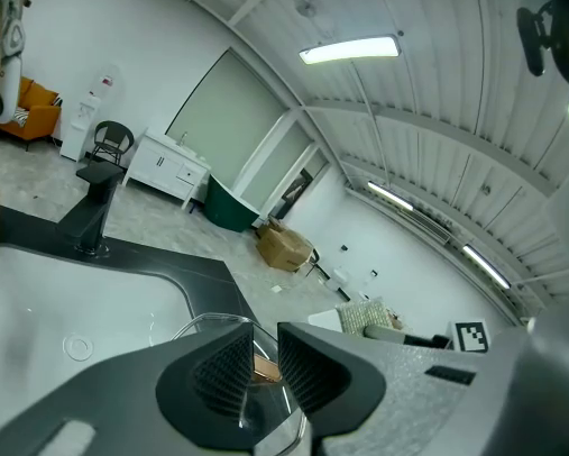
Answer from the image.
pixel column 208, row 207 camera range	273.9 cm
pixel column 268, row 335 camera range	39.4 cm
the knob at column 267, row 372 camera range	22.4 cm
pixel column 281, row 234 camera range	333.6 cm
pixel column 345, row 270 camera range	459.4 cm
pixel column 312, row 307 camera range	264.7 cm
